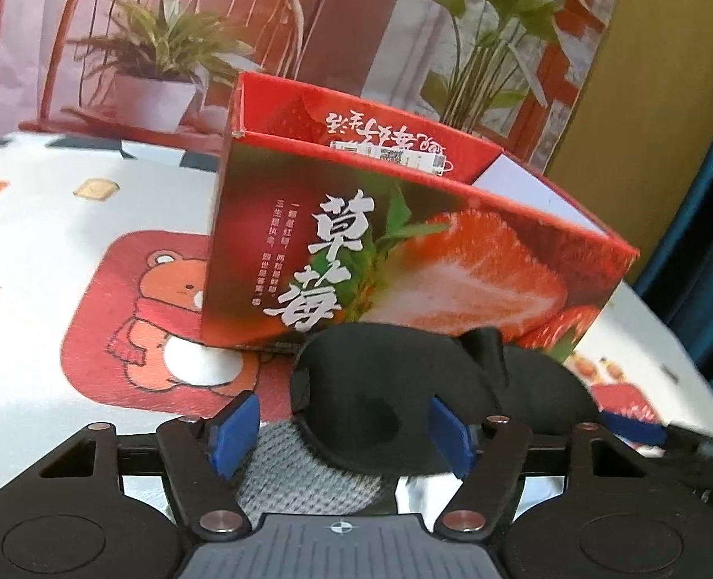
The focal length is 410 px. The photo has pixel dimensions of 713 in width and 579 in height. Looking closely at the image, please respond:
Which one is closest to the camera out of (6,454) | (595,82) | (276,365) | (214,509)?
(214,509)

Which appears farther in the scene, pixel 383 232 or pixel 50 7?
pixel 50 7

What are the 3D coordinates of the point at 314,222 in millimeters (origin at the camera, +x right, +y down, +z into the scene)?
(-20, -33, 197)

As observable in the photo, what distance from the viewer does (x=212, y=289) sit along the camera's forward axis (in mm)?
207

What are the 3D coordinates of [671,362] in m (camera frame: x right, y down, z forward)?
(0.443, 0.098, 0.447)

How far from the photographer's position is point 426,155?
0.425 m

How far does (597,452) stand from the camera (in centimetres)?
8.0

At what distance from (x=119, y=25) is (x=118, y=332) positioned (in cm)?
54.2

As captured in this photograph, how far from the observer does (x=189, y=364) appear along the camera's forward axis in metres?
0.217

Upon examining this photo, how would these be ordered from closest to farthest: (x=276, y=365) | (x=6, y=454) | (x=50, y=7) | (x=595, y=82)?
(x=6, y=454) → (x=276, y=365) → (x=50, y=7) → (x=595, y=82)

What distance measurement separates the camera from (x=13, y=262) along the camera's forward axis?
221mm

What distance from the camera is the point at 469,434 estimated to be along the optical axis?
0.330ft

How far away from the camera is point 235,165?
0.558 feet

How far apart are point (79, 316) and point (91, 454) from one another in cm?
17.5

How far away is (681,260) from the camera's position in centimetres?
62.4

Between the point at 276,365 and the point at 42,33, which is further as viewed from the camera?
the point at 42,33

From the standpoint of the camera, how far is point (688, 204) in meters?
0.593

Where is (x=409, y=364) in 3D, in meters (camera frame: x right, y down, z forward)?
(0.025, 0.035, 0.192)

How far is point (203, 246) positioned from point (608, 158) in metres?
0.751

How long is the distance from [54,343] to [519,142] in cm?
76.5

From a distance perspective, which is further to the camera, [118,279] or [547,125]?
[547,125]

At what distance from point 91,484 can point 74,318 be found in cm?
19.3

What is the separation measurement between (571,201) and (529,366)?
0.667ft
